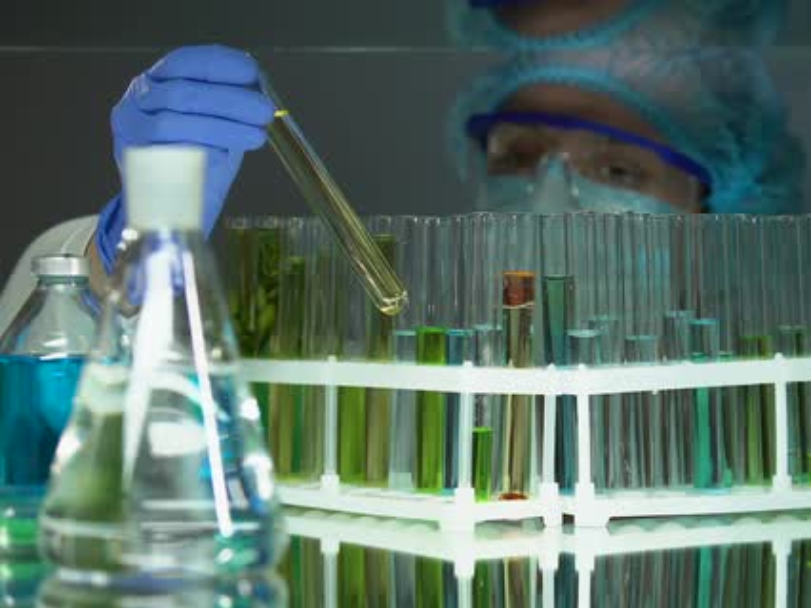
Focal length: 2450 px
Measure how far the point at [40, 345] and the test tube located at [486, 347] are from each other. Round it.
1 ft

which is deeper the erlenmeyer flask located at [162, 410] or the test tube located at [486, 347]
the test tube

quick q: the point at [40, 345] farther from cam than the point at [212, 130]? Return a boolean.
false

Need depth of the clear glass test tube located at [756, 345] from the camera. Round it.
4 ft

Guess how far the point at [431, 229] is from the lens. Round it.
4 ft

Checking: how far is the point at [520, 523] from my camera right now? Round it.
4 ft

